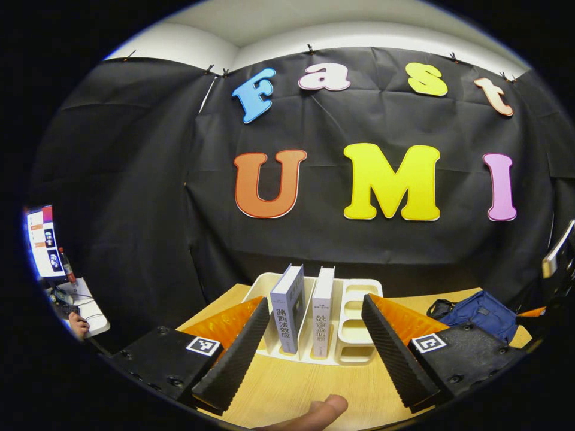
| the white bookshelf @ <356, 299> depth (from camera) | 0.380 m |
| the grey-spined book @ <290, 308> camera range | 0.332 m |
| camera-to-white-spined book @ <323, 311> distance | 0.299 m |
